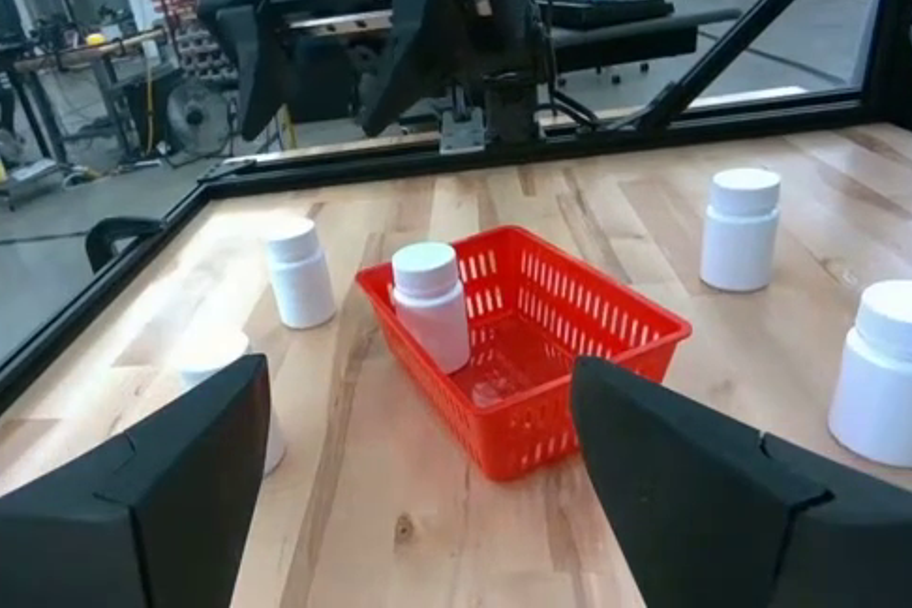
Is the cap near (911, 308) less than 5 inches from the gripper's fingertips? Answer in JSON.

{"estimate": false}

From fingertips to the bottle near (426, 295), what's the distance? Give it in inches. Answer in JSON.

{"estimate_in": 8.7}

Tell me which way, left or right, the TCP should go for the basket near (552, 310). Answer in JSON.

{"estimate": "right"}

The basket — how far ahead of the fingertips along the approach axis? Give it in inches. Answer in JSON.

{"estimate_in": 9.3}

